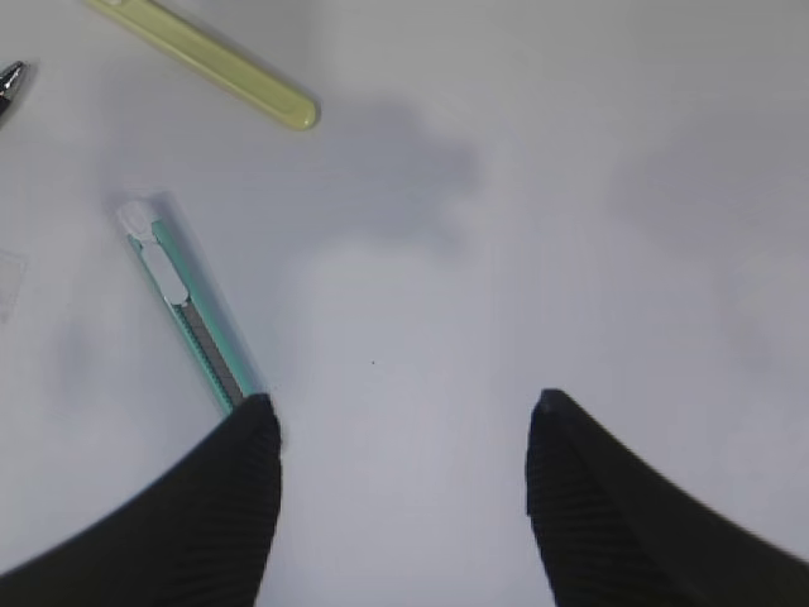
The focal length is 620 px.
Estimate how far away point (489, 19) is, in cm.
28.6
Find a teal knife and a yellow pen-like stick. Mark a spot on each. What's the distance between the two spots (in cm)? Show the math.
Teal knife: at (191, 305), depth ≈ 27.1 cm
Yellow pen-like stick: at (209, 65), depth ≈ 27.2 cm
Difference across the image ≈ 10.5 cm
Depth difference = 27.2 − 27.1 = 0.1 cm
Distance = √(difference across the image² + depth difference²) = √(10.5² + 0.1²) = 10.5 cm
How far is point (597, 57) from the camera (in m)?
0.290
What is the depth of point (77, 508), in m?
0.279
